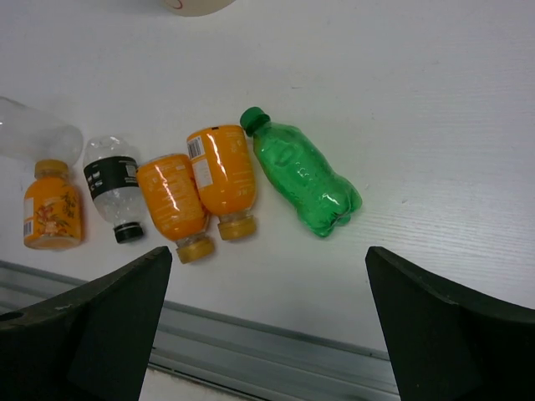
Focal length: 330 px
Along the gripper's pointing direction, how far is the fingertip plane from the binned orange bottle seen at [218, 150] (millimeters)?
179 millimeters

How far in the gripper's pointing direction does the dark label lie beyond the fingertips (millimeters)?
211 millimeters

What's the lateral misalignment of the binned orange bottle seen at [218, 150] relative to the jaws (millimeters)?
left by 50 millimeters

Is the dark label to the gripper's left or to its right?
left

